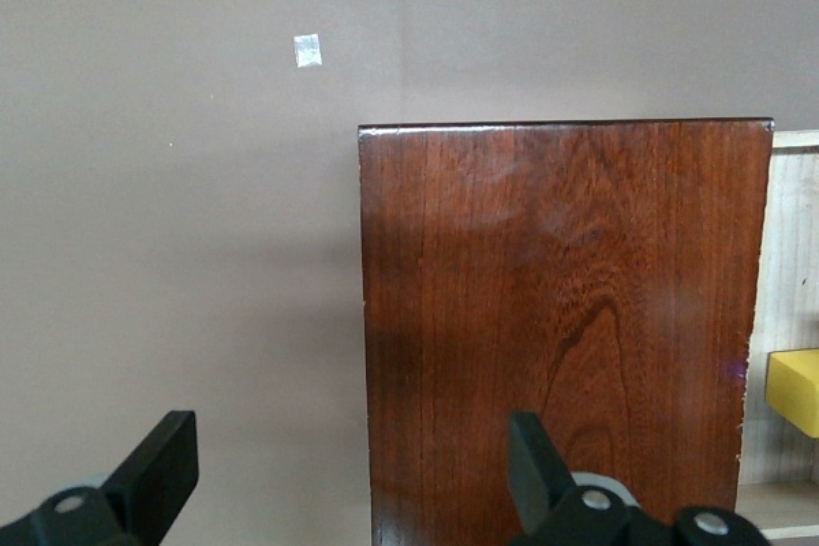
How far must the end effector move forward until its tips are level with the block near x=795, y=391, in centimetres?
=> 24.7 centimetres
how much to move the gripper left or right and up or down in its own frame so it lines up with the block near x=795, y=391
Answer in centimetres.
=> right: 33.5 centimetres and down: 9.3 centimetres
